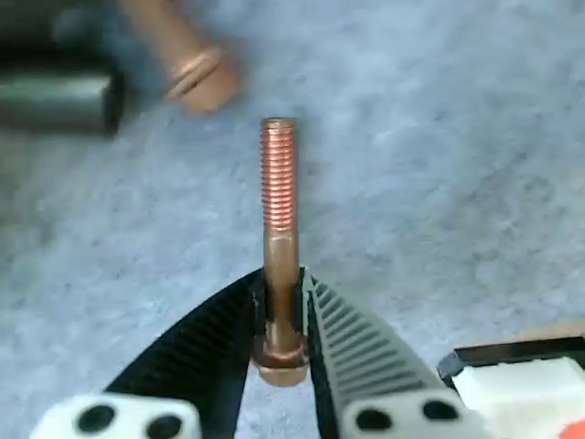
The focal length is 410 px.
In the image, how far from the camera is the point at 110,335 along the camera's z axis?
0.14 m

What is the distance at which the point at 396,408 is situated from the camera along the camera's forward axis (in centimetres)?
7.3

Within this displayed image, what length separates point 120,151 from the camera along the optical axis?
102 mm

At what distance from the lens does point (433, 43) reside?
9.6 centimetres

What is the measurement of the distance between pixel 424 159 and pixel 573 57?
0.04m

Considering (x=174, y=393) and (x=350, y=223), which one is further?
(x=350, y=223)

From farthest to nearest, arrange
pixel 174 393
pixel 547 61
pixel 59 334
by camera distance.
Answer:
1. pixel 59 334
2. pixel 547 61
3. pixel 174 393

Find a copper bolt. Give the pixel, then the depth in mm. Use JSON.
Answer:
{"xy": [279, 184], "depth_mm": 106}

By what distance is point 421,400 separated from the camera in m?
0.07

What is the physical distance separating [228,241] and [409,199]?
5.6 cm

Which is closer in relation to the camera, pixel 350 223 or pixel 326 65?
pixel 326 65

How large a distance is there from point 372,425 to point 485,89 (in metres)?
0.08

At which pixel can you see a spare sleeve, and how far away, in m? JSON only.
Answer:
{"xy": [56, 96], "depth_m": 0.082}

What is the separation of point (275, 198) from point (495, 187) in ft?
0.23

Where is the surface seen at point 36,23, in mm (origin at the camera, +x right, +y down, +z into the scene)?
(-49, -38, 82)

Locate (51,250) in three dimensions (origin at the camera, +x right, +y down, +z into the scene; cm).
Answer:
(-6.6, 1.0, 11.8)

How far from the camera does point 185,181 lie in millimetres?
109

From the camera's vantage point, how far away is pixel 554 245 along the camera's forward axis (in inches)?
5.79

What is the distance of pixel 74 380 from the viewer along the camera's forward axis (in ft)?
0.51
